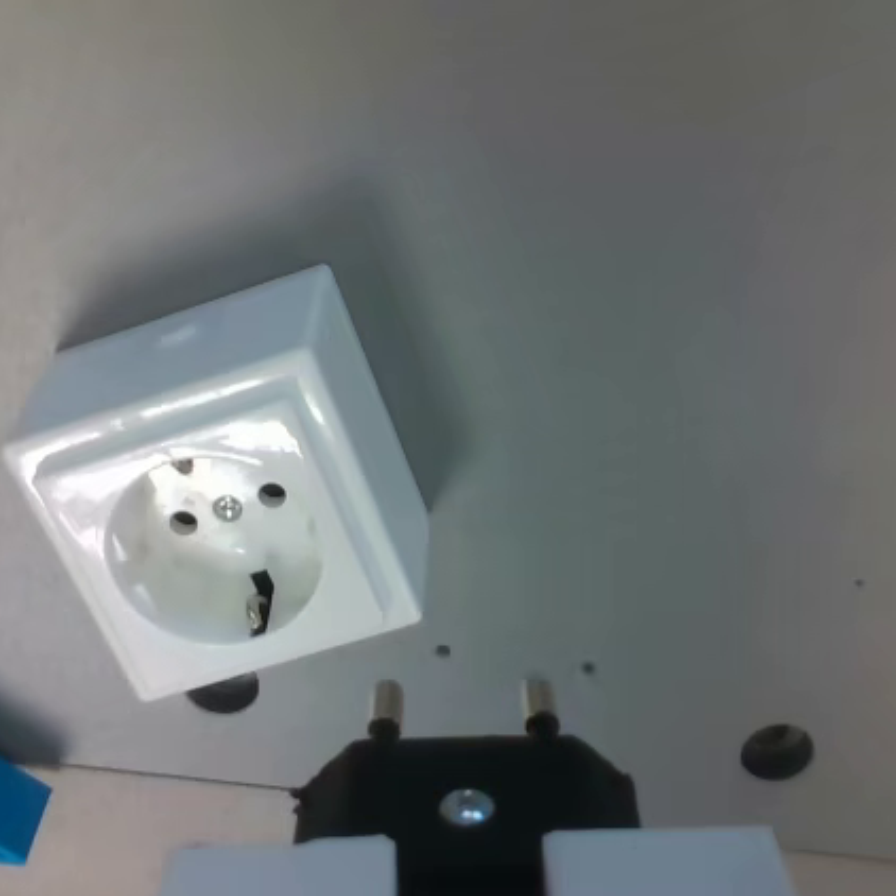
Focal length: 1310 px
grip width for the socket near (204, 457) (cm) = 7.1
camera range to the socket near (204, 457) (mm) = 232
